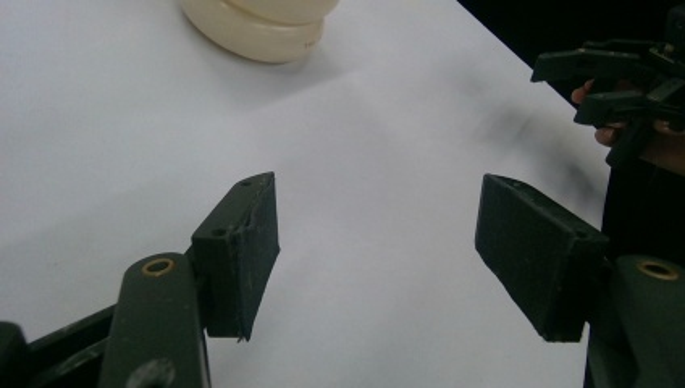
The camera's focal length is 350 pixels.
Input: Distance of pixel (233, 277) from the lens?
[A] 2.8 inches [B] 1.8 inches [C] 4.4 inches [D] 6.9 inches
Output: [A]
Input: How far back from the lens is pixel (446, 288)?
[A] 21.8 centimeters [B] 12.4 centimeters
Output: [A]
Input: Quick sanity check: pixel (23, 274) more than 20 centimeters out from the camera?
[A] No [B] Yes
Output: [A]
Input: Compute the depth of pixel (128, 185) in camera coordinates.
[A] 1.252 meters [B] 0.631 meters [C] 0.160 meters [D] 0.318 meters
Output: [C]
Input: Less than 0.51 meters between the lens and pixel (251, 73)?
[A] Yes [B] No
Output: [A]
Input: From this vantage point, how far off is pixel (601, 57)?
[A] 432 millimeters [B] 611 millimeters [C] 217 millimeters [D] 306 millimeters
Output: [D]
